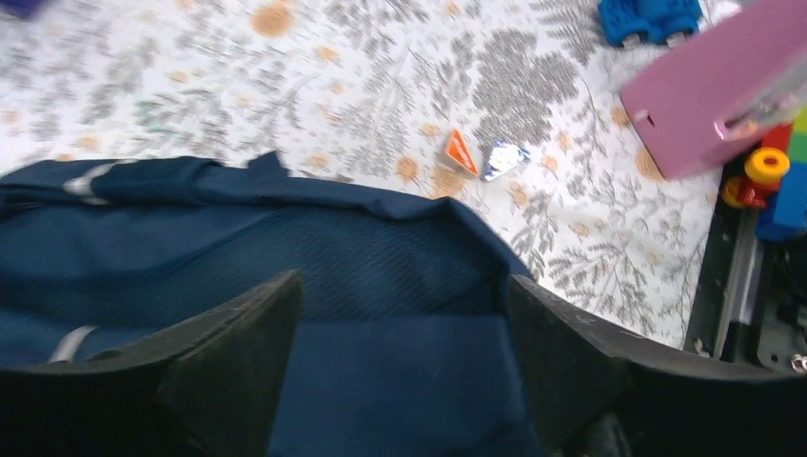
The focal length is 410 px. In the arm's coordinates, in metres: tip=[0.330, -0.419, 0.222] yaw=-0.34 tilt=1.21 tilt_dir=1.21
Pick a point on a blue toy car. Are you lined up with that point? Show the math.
Blue toy car: pixel (639, 21)
Going straight down, the gripper lands at: (391, 335)
Error right in the image ≈ 0.242 m
Error up in the image ≈ 0.301 m
Image right, in the arm's axes = (cos(yaw), sin(yaw)) = (cos(-0.34), sin(-0.34)) = (0.943, -0.333)
Image up, in the arm's axes = (-sin(yaw), cos(yaw)) = (0.333, 0.943)
Move = error right × image right + error up × image up = 0.242 × (0.943, -0.333) + 0.301 × (0.333, 0.943) = (0.328, 0.203) m
Goal = tip + move = (0.330, -0.419) + (0.328, 0.203) = (0.658, -0.216) m
Distance to move = √(0.328² + 0.203²) = 0.386 m
Lined up (within 0.02 m)? 0.386 ≥ 0.02, so no
